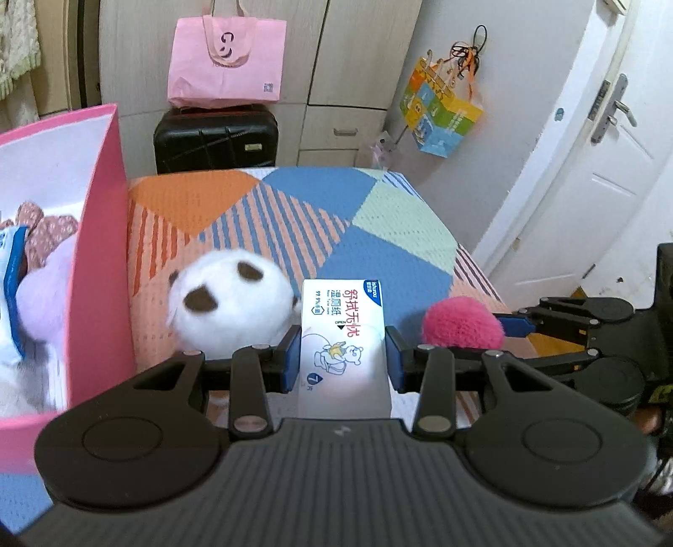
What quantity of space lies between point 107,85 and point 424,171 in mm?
1078

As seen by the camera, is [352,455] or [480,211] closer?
[352,455]

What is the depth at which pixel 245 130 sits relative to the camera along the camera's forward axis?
2.498 ft

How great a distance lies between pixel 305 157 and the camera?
46.04 inches

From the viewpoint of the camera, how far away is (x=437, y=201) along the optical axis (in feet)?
3.188

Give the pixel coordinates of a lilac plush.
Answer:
[46,274]

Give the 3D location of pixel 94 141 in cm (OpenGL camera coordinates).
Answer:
(-23.8, 11.4, -21.8)

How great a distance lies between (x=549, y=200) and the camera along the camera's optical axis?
0.723 metres

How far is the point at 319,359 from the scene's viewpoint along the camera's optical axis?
139 millimetres

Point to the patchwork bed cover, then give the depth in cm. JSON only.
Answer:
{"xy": [378, 252], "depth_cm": 31.7}

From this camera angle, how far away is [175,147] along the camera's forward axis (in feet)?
2.312

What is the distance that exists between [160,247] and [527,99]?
0.797 m

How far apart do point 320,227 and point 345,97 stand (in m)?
0.901

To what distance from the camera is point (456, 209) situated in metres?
0.897

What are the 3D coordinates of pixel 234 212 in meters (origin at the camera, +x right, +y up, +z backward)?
(-0.109, 0.048, -0.312)

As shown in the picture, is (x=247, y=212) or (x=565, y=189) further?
(x=565, y=189)

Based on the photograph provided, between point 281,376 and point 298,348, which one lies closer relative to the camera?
point 281,376

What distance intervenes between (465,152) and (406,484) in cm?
91.8

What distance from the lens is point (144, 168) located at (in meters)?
0.894
